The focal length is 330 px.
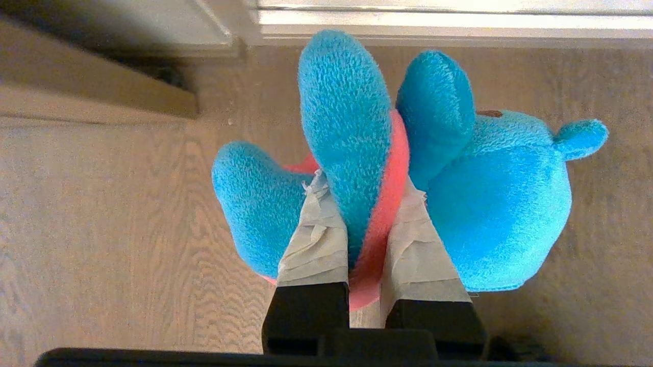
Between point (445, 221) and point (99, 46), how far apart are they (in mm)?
553

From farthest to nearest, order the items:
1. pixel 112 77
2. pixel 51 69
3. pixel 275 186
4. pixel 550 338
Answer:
pixel 550 338 → pixel 112 77 → pixel 51 69 → pixel 275 186

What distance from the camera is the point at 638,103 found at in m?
0.59

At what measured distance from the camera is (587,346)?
64.3 cm

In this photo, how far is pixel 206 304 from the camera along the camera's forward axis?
608mm

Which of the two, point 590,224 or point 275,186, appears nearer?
point 275,186

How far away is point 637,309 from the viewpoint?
63.6 cm

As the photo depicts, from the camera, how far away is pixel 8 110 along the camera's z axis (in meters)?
0.34

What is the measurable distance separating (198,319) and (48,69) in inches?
19.63

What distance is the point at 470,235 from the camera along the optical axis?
136 millimetres

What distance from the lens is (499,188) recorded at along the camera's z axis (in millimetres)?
133

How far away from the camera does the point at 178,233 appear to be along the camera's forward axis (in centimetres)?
58.9

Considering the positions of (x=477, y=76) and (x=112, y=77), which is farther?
(x=477, y=76)

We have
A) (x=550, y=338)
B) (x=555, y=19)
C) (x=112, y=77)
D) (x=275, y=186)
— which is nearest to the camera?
(x=275, y=186)

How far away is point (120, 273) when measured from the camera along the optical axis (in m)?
0.59

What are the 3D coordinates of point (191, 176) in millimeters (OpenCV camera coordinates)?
(-238, -20, 577)

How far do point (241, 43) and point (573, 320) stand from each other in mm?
791

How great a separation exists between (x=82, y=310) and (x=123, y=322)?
0.08 m

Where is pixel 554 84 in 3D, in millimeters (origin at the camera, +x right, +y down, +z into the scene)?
(402, -182, 580)

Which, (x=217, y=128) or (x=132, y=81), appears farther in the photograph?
(x=217, y=128)

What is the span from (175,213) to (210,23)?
323 mm

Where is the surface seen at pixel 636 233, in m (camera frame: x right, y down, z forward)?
(0.582, 0.086, 0.618)

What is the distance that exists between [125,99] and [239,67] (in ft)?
0.83
